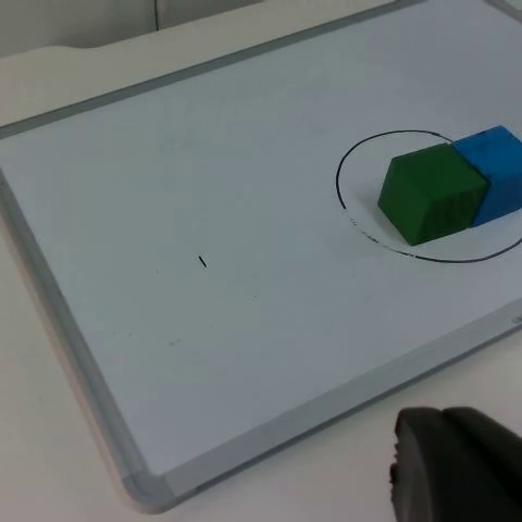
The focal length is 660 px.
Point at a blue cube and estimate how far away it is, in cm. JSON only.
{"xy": [495, 175], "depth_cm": 48.6}
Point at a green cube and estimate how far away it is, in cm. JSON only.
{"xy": [430, 195], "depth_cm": 47.7}
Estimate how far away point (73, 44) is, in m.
0.747
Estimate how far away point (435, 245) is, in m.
0.511
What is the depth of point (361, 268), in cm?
49.9
